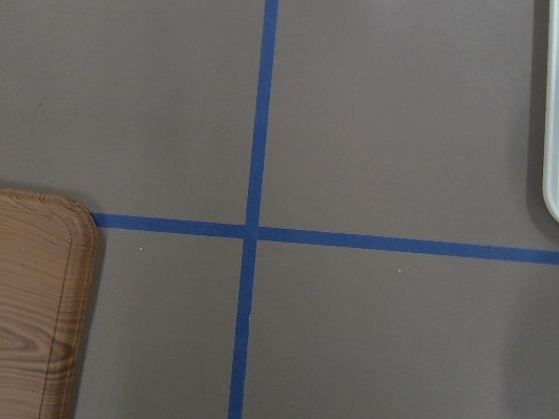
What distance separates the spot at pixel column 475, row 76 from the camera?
Measured from the camera, the spot at pixel column 475, row 76 is 37.2 centimeters away.

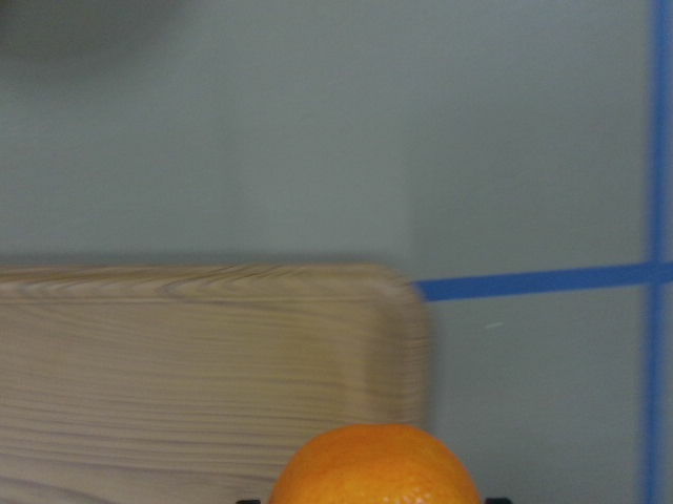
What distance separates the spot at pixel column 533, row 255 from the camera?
Measured from the camera, the spot at pixel column 533, row 255 is 22.9 centimeters away.

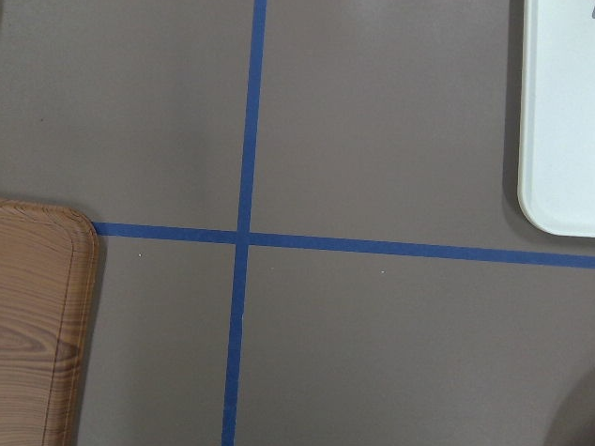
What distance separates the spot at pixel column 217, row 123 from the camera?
Measured from the camera, the spot at pixel column 217, row 123 is 34.8 centimeters away.

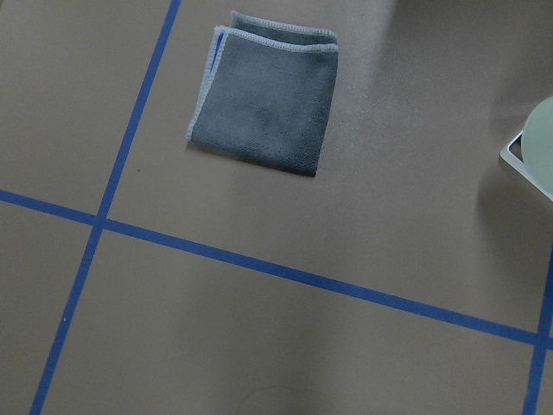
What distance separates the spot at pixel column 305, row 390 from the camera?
Measured from the camera, the spot at pixel column 305, row 390 is 33.7 centimeters away.

